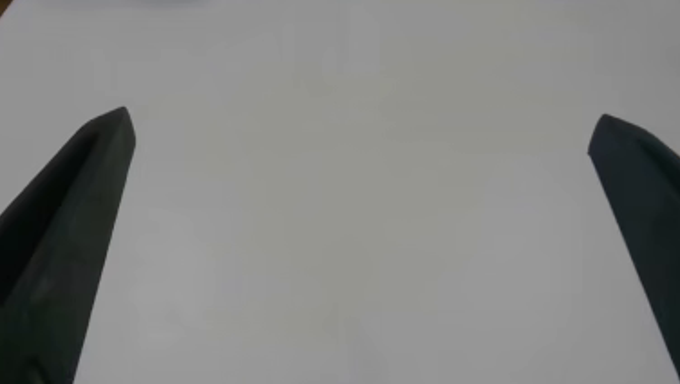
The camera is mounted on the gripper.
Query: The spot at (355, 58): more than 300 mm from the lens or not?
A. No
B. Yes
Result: B
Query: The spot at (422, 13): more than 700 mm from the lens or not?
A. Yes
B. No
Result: B
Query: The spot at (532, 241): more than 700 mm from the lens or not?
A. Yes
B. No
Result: B
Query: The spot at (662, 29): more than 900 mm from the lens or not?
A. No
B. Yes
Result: A
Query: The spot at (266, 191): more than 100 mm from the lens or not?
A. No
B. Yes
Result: B
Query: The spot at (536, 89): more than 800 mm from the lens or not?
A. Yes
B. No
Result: B
